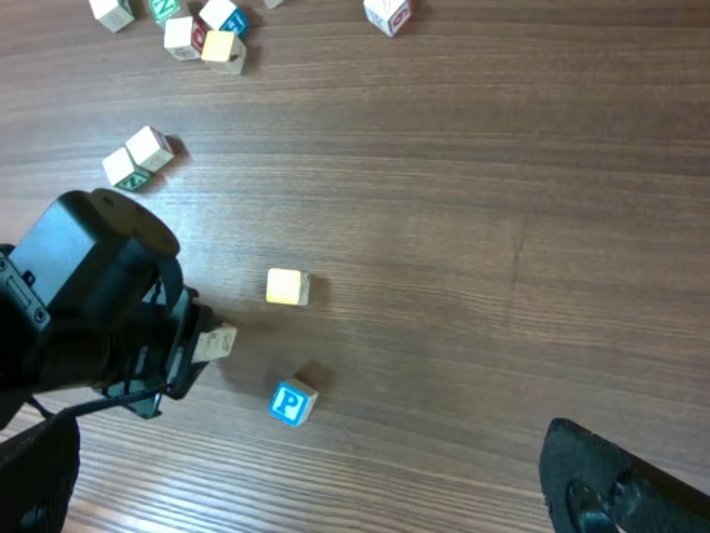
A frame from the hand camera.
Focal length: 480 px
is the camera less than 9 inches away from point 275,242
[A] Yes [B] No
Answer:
B
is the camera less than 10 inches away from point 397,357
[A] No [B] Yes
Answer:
A
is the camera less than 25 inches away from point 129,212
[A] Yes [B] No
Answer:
A
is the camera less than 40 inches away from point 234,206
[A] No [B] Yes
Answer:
B
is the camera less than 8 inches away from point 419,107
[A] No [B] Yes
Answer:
A
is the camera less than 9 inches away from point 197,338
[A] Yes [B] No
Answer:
B
